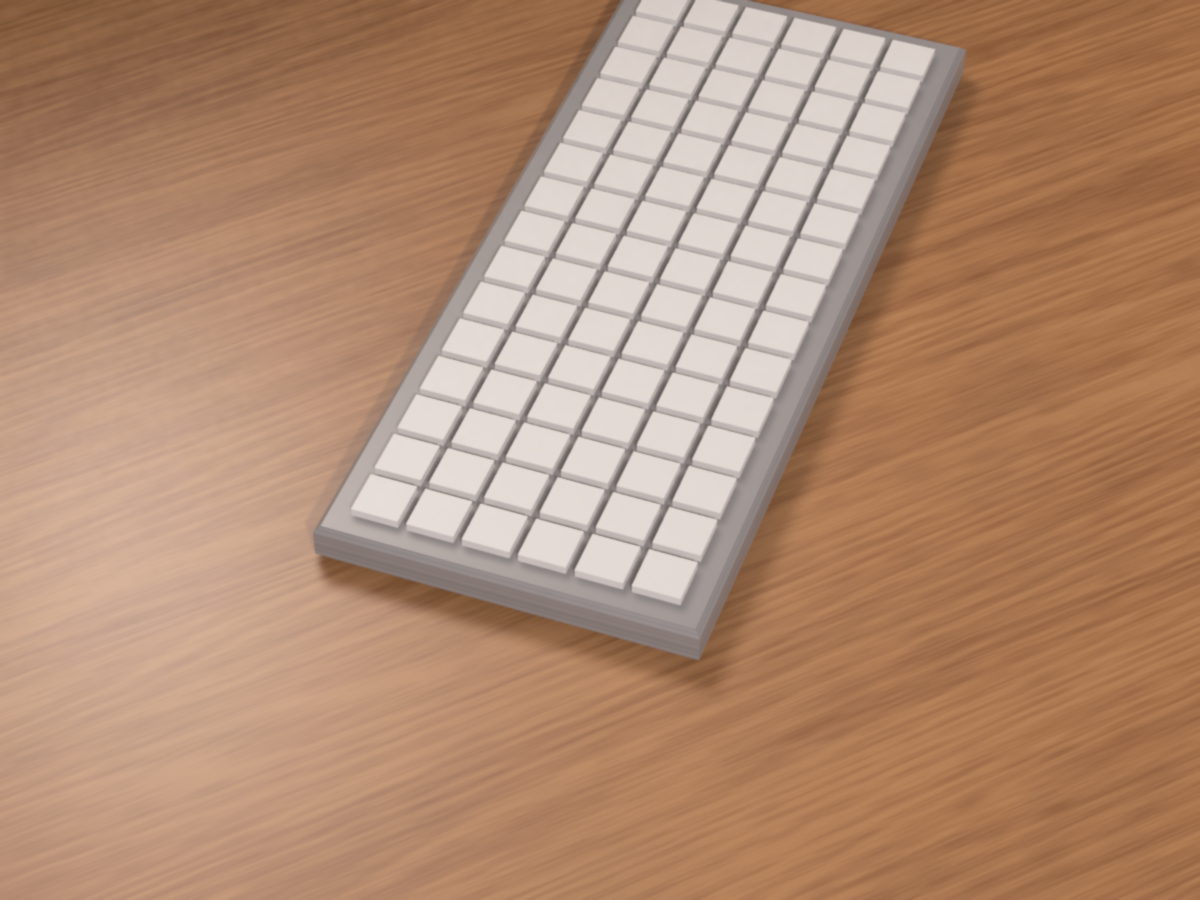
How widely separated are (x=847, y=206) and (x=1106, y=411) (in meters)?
0.119

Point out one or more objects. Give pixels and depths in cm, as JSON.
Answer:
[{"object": "keyboard", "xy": [648, 320], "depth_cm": 105.1}]

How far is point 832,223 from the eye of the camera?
1081 millimetres

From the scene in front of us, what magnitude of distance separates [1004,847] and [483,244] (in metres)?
0.294

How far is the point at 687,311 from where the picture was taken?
105.1 centimetres

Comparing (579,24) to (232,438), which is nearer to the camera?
(232,438)

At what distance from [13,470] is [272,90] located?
0.205 m

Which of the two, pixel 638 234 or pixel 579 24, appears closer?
pixel 638 234

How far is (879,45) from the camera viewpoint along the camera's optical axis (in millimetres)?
1146

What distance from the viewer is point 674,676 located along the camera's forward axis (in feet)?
3.165

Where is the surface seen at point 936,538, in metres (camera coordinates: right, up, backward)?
(0.108, -0.028, -1.003)

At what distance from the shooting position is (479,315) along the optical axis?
1051 mm

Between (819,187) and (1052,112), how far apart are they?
0.347ft

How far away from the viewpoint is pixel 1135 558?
3.268 feet

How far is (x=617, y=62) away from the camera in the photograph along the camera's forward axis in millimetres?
1141

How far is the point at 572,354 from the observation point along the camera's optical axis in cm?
103.8

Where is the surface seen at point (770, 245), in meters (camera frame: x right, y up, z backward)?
(0.059, 0.070, -1.073)

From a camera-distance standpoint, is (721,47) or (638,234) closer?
(638,234)
